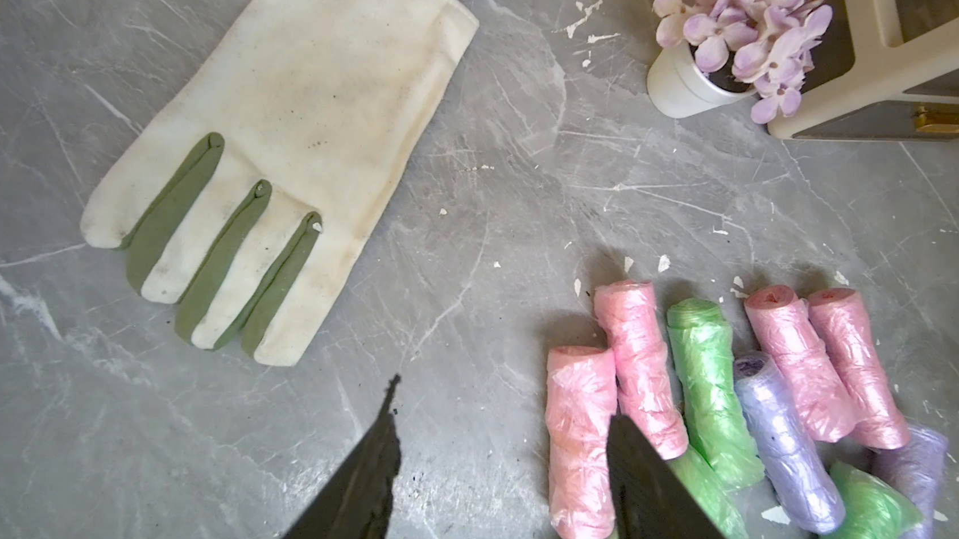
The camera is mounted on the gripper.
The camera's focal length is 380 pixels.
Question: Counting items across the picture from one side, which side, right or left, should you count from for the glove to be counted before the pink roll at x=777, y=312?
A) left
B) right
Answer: A) left

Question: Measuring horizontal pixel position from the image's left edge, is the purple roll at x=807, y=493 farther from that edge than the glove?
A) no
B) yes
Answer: B) yes

